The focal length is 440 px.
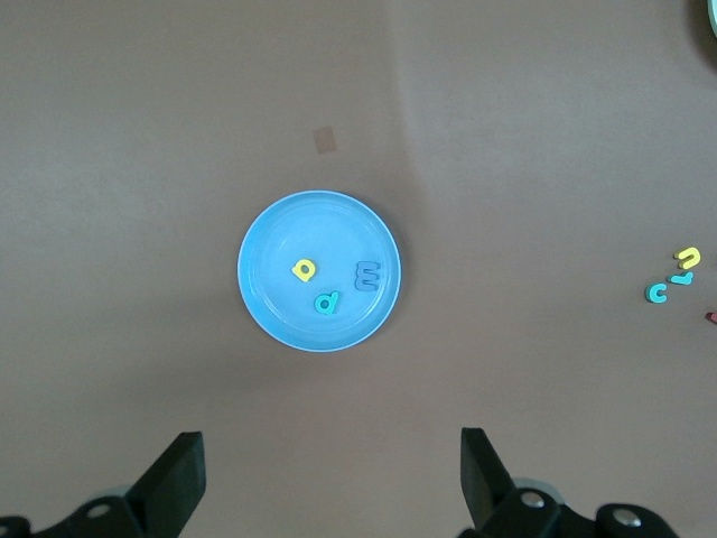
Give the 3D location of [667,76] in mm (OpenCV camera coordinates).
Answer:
(359, -232, 507)

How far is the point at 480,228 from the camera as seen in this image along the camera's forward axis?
1.763ft

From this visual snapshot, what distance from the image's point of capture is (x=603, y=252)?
540mm

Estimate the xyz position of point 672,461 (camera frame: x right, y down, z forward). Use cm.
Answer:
(42.0, 25.3, 58.1)

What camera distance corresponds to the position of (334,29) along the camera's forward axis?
504 mm

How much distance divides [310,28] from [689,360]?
2.070ft

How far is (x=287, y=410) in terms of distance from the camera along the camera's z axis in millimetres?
578

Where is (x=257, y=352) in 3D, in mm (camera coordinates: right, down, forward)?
(-137, 103, 566)

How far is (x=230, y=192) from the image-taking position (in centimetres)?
53.4

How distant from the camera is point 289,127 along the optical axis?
0.521 meters

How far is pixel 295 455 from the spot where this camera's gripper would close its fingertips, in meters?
0.470

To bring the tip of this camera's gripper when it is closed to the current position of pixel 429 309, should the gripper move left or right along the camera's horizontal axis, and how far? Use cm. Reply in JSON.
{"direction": "right", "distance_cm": 9.6}

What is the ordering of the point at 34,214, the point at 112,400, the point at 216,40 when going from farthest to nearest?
the point at 112,400 > the point at 34,214 > the point at 216,40

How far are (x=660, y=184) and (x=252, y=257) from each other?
1.661ft

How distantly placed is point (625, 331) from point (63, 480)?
786 mm

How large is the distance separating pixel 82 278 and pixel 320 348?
1.052 ft

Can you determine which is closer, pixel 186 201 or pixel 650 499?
pixel 186 201

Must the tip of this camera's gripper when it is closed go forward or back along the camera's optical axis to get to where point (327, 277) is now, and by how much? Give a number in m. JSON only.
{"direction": "forward", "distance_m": 0.382}

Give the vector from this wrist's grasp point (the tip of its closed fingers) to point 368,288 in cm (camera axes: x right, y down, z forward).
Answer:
(1.8, -4.4, 38.1)

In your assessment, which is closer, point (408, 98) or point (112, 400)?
point (408, 98)

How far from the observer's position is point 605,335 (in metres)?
0.556

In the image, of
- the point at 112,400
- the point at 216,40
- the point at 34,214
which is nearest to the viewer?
the point at 216,40

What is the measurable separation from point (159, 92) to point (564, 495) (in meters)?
0.742

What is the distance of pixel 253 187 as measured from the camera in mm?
533

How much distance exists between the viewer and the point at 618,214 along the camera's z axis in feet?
1.747

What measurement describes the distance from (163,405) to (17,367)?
199 mm

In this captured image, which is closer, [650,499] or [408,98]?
[408,98]
